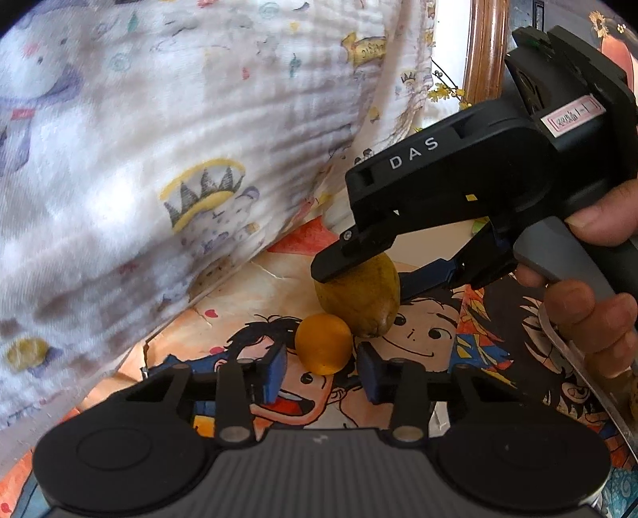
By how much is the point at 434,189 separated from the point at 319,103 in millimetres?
69

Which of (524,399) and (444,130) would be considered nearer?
(524,399)

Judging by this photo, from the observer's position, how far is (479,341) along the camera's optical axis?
0.620 feet

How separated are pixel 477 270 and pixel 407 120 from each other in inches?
10.19

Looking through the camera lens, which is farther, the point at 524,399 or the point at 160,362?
the point at 160,362

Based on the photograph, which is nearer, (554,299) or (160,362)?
(554,299)

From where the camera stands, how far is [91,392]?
0.380 feet

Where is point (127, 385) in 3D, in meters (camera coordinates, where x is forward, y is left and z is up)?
(0.127, 0.105, -0.059)

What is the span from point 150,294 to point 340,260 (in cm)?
9.8

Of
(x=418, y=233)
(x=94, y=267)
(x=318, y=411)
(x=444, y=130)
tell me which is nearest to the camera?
(x=94, y=267)

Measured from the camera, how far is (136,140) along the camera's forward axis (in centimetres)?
6.0

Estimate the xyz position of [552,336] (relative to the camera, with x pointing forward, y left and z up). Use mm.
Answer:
(179, -184, -48)

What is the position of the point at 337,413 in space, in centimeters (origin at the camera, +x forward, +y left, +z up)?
(14.3, -0.8, -7.2)

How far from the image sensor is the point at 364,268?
0.556 ft

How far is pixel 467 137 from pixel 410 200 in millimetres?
34

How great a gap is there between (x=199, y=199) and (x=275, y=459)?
78 mm

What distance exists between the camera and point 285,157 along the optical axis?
0.399ft

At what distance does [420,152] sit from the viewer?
0.10 meters

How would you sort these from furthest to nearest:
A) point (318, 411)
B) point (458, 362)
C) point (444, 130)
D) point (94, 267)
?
point (458, 362)
point (318, 411)
point (444, 130)
point (94, 267)

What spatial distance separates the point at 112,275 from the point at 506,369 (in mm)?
221

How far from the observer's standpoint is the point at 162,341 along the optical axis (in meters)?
0.15

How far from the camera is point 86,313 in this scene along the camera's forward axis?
65 mm

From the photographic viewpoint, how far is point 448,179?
0.10 meters
